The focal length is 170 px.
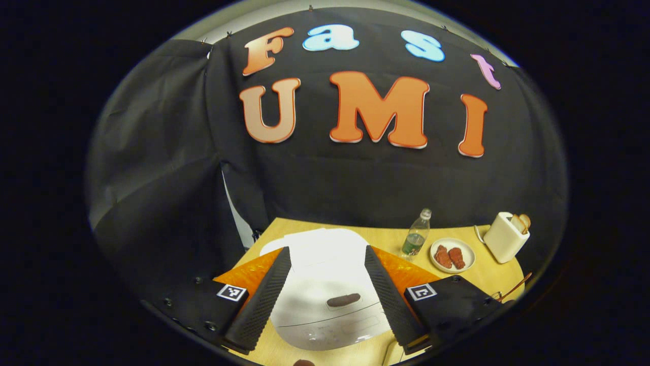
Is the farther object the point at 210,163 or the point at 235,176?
the point at 235,176

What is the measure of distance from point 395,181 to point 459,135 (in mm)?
350

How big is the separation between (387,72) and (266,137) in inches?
22.33

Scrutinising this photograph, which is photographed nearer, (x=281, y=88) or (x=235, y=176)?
(x=281, y=88)

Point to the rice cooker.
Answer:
[325,284]

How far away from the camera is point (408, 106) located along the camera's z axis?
0.448 m

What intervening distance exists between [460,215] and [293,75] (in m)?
1.009

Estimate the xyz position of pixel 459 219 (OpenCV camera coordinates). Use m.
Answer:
(0.658, 0.195, 0.578)

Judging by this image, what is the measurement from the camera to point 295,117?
0.566m

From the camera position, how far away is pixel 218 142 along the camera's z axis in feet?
2.342

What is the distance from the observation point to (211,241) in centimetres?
70.0

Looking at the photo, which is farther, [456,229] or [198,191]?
[198,191]

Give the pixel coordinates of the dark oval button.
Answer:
[344, 300]

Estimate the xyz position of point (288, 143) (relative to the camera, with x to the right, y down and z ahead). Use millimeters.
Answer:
(-149, -190, 627)

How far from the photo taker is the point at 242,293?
0.062 metres

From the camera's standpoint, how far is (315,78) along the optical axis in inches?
18.63

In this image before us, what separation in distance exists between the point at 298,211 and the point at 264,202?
26.6cm

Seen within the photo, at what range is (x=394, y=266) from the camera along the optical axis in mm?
103

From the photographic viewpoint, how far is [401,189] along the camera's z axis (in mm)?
598
